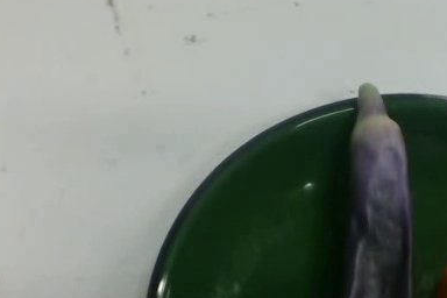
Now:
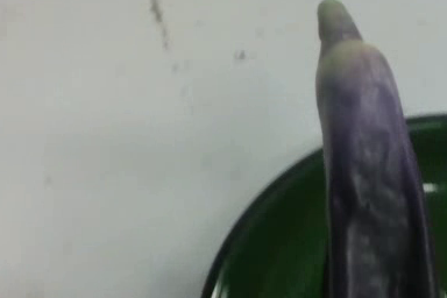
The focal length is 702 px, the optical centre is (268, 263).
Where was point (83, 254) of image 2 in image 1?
[37, 242]
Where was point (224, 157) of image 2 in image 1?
[174, 142]
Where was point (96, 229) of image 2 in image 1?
[49, 217]
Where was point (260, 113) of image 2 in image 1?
[210, 97]
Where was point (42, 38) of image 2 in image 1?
out of view
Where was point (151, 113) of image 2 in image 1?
[103, 99]
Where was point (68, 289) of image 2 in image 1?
[23, 276]
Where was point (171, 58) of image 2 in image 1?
[122, 43]
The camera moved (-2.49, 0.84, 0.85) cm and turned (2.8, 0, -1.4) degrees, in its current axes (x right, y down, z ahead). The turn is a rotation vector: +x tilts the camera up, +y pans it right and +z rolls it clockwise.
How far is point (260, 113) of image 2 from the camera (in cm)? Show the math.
Match in image 1: (210, 97)
Lens distortion: small
With the camera's turn undone = (210, 97) rotated by (-2.8, 0, 1.4) degrees = (214, 131)
Parallax in x = 214 − 260 = -46 px
Pixels from centre = 214 − 268 = -54 px
Depth = (focal length × move right − pixels from centre × move ahead) ÷ parallax = (702 × (-2.49) − (-54) × 0.85) ÷ (-46) = (-1747.98 − (-45.9)) ÷ (-46) = -1702.08 ÷ (-46) = 37.0 cm
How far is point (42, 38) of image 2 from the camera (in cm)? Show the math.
Match in image 1: out of view, so can't triangulate
Depth by eye ≈ 40.4 cm
